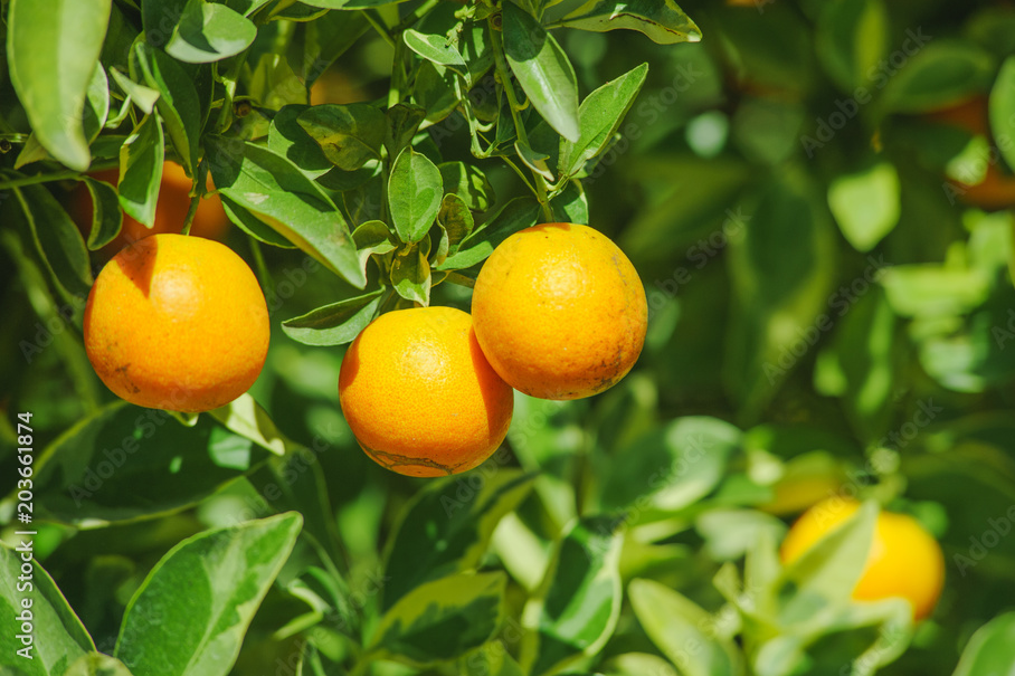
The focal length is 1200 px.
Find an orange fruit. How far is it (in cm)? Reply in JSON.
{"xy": [177, 324], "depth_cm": 39.3}
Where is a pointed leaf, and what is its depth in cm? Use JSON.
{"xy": [635, 13], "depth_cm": 40.9}
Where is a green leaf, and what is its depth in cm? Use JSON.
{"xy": [138, 465], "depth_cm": 51.6}
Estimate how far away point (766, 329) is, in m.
0.64
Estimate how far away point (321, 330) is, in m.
0.41
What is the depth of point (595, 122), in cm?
41.0
